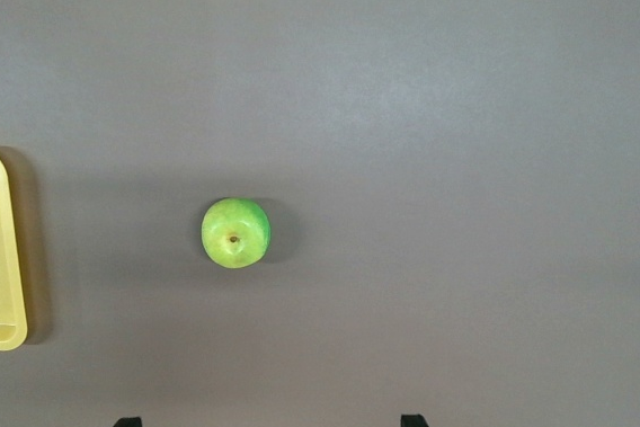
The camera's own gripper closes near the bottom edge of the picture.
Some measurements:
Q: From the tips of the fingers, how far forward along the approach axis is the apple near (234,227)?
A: 328 mm.
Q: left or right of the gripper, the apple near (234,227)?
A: Left, judging by the image.
